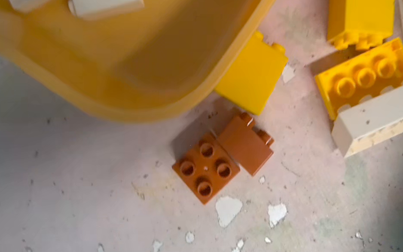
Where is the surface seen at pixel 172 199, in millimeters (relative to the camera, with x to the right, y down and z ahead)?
(-18, 47, 212)

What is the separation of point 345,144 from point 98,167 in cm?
16.7

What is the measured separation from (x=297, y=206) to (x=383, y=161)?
73mm

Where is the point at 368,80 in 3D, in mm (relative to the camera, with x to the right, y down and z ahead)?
(118, -30, 186)

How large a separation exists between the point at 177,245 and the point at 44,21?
0.540ft

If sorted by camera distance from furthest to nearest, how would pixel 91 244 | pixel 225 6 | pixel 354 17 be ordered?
pixel 91 244, pixel 225 6, pixel 354 17

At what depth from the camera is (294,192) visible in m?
0.205

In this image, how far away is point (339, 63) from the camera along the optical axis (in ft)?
0.644

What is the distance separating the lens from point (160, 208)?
213mm

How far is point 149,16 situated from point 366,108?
0.506 feet

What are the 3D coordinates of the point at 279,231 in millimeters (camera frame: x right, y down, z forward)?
(57, 71, 207)

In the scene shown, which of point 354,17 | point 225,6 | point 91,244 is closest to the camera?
point 354,17

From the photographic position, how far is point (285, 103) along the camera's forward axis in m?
0.201

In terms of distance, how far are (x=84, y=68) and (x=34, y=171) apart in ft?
0.244

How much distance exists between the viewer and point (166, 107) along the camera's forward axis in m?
0.144

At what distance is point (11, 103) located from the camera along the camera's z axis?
0.216m

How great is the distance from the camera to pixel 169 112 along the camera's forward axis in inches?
5.70

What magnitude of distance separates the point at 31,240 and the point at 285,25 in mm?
220

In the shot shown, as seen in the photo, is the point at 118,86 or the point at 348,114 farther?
the point at 118,86

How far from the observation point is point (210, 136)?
7.43 inches

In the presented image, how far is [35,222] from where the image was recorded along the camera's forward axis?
220 mm

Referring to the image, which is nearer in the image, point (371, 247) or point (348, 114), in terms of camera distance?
point (348, 114)

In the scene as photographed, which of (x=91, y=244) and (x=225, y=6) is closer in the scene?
(x=225, y=6)
